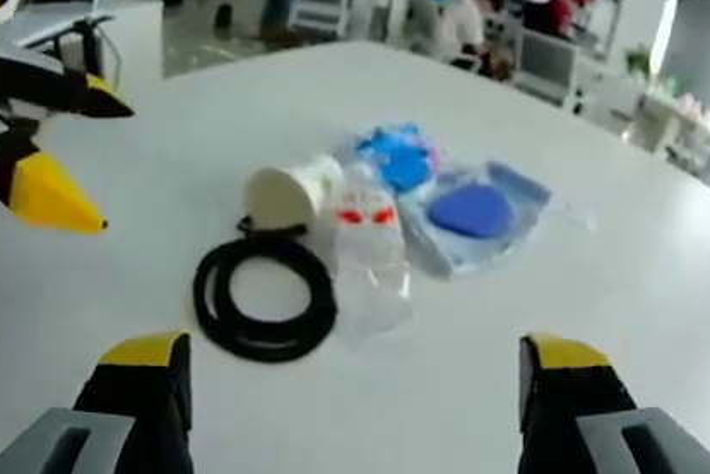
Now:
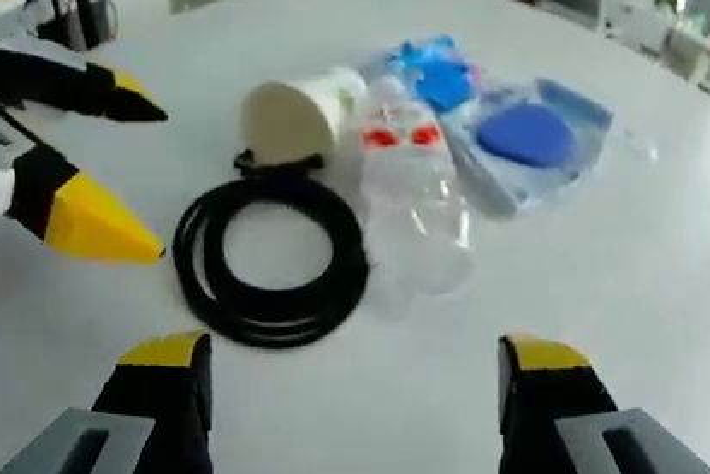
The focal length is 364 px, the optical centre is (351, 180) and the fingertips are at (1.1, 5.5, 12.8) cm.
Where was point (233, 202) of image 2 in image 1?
[237, 256]
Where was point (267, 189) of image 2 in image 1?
[263, 247]
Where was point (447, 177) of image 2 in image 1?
[397, 247]
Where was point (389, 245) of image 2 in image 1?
[351, 293]
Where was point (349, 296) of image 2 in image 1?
[320, 329]
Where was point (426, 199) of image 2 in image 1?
[380, 262]
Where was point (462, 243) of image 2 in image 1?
[405, 295]
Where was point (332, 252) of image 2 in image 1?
[310, 298]
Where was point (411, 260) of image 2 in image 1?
[367, 306]
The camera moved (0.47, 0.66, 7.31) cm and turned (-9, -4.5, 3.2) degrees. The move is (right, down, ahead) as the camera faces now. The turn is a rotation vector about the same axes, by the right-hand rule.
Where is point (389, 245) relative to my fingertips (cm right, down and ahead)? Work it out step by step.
Same point in image 1: (351, 293)
Lens distortion: too large to triangulate
Depth ≈ 17.4 cm
Right of the camera = (x - centre x) · depth / focal length = (389 - 351) · 17.4 / 364 = 1.8 cm
Down from the camera = (y - centre y) · depth / focal length = (245 - 180) · 17.4 / 364 = 3.1 cm
From the fingertips = (right, down, depth) - fingertips = (1.8, 3.1, 17.4) - (1.1, 5.5, 12.8) = (0.7, -2.4, 4.6) cm
Is that point where the fingertips would close? no
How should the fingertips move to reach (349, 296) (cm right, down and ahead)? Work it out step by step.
Same point in image 1: (320, 329)
Lens distortion: too large to triangulate
Depth ≈ 17.7 cm
Right of the camera ≈ -0.1 cm
Down from the camera ≈ 5.8 cm
From the fingertips = (right, down, depth) - fingertips = (-0.1, 5.8, 17.7) - (1.1, 5.5, 12.8) = (-1.2, 0.3, 4.9) cm
Is that point where the fingertips would close? no
